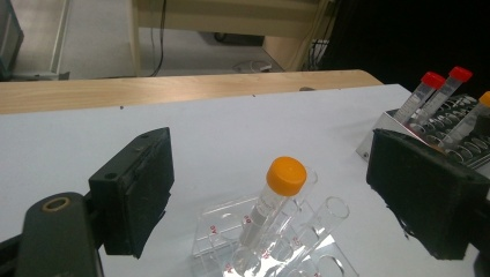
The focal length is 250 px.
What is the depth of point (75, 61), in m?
1.574
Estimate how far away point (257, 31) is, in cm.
165.1
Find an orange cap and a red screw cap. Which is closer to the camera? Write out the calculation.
Orange cap: pixel (287, 173), depth: about 13.6 cm
Red screw cap: pixel (432, 79), depth: about 27.9 cm
Compare the depths: 13.6 < 27.9
Answer: orange cap
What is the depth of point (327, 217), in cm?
14.8
